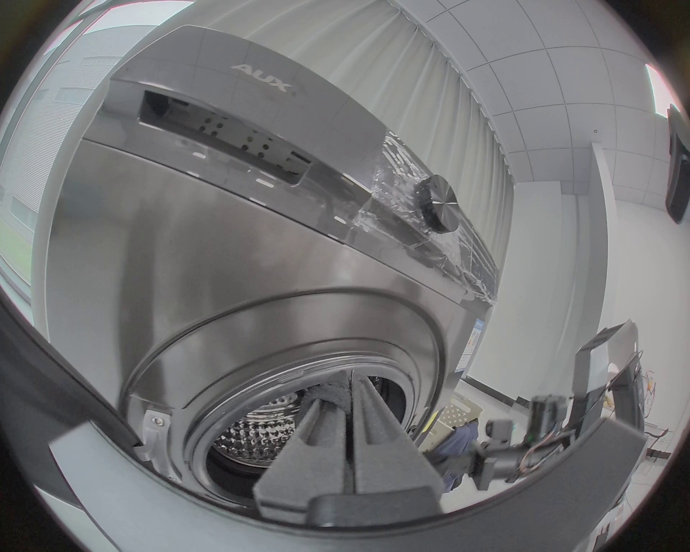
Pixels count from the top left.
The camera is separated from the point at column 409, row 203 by 151 millimeters.
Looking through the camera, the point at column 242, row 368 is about 122 millimeters away.
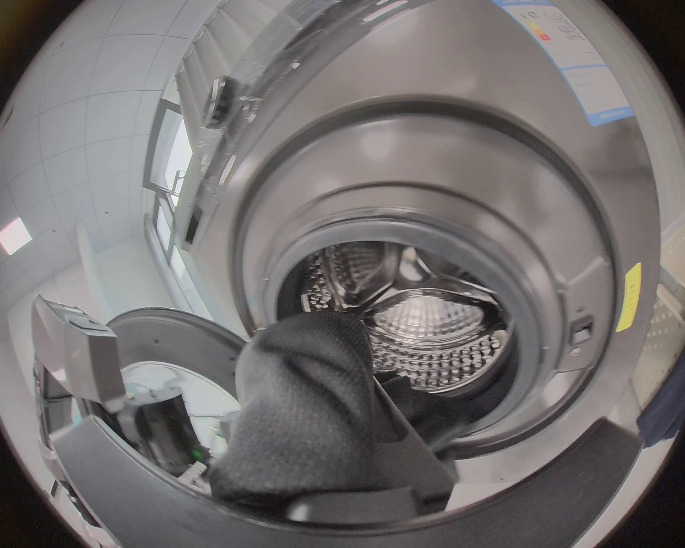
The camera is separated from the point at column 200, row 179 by 180 millimeters.
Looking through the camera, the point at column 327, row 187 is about 134 millimeters away.
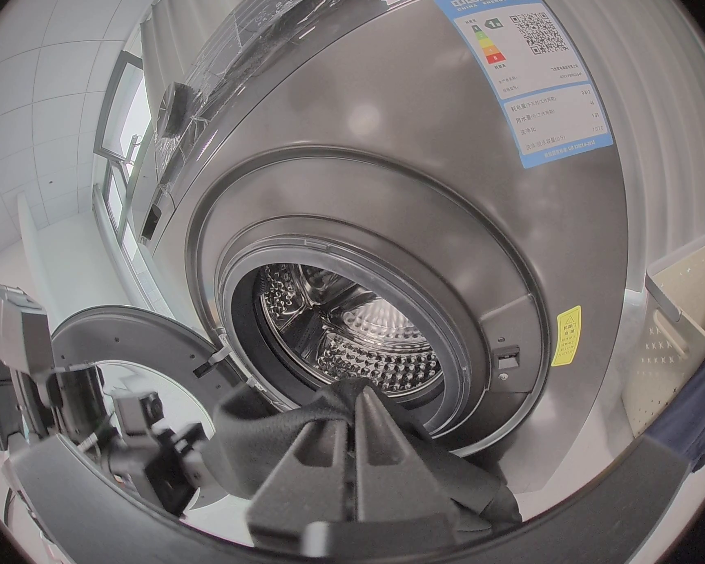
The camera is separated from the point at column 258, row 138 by 125 millimeters.
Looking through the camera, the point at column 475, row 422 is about 192 millimeters away.
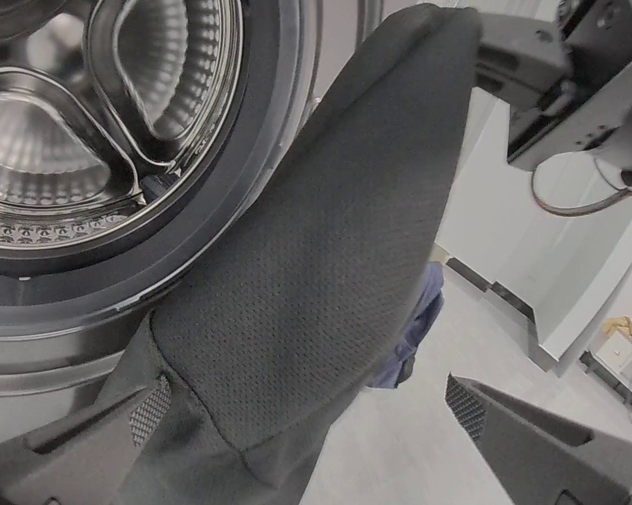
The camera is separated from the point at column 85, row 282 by 181 millimeters.
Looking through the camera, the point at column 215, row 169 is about 226 millimeters away.
